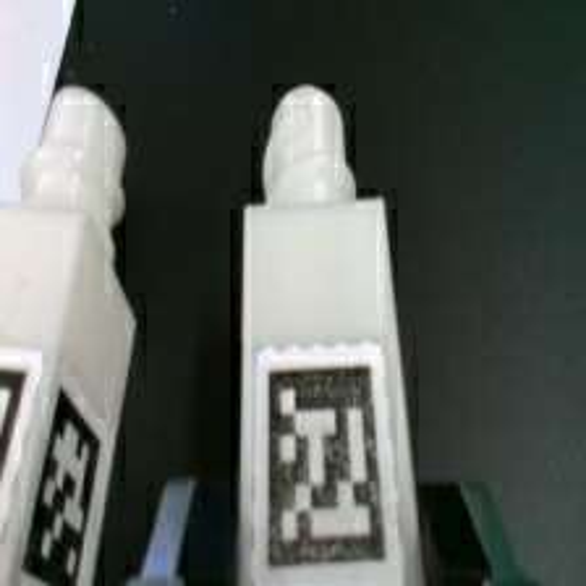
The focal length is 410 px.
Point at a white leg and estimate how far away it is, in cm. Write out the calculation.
Pixel: (323, 315)
Opposite edges: (241, 336), (396, 336)
Size in the image = 396 − 241 = 155 px
Real size ≈ 3.0 cm
Distance = focal length × real size / size in the image = 410 × 3.0 / 155 = 7.9 cm
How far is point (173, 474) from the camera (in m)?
0.103
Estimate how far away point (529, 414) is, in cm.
10.8
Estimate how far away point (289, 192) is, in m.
0.107
